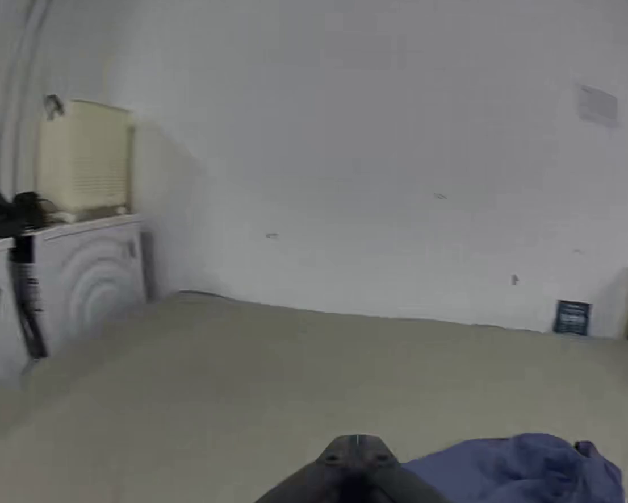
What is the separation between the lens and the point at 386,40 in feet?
3.59

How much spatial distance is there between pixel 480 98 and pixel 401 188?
1.581 ft

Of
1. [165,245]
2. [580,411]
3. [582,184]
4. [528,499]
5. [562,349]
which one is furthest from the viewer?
[165,245]

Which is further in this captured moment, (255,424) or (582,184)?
(582,184)

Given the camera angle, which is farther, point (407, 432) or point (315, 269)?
point (315, 269)

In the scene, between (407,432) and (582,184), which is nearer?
(407,432)

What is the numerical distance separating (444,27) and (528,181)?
2.293 feet

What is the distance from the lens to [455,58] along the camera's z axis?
1.04 m

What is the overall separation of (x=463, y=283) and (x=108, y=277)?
4.542ft

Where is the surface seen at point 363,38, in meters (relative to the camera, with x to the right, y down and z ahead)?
(0.162, -0.855, 1.116)

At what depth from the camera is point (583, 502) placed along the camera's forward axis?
225 mm

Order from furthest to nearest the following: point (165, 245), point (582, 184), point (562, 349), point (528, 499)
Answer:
point (165, 245), point (582, 184), point (562, 349), point (528, 499)

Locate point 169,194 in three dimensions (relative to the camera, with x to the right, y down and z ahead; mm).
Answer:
(-666, -276, 1405)

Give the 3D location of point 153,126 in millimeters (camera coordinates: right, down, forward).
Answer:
(-774, -615, 1387)

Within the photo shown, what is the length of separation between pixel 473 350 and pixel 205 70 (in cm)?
154.4

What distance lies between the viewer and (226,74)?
126.8 cm

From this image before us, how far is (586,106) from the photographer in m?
0.92

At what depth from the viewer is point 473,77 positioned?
1036mm

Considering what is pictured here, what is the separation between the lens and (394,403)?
1.940 feet

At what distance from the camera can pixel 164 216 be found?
142.7cm

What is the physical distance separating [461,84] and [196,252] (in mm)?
1289

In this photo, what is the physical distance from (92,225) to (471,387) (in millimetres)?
1323

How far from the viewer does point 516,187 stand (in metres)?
1.05
